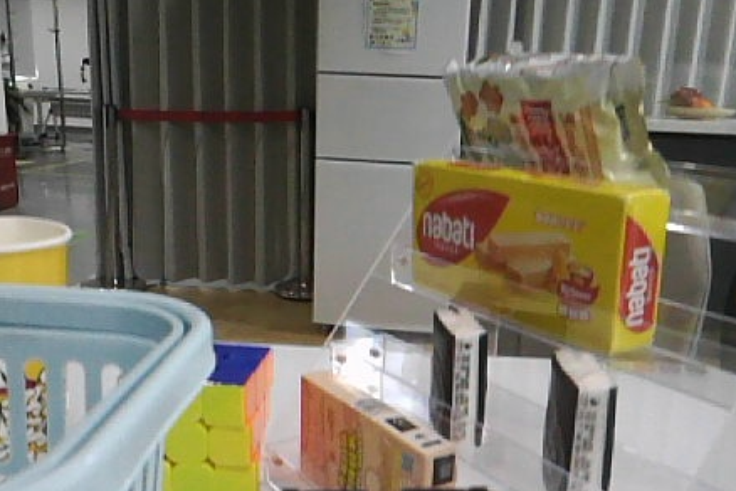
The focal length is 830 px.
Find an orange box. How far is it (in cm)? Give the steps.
Position in the image: (555, 254)
Opposite edges: (525, 324), (544, 174)
Apparent size = √((544 - 525)² + (324 - 174)²) = 151 px
True size ≈ 9.4 cm
Distance from the camera = focal length × true size / apparent size = 830 × 9.4 / 151 = 51.7 cm
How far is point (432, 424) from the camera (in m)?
0.527
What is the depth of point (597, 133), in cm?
50.6
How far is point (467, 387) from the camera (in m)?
0.503
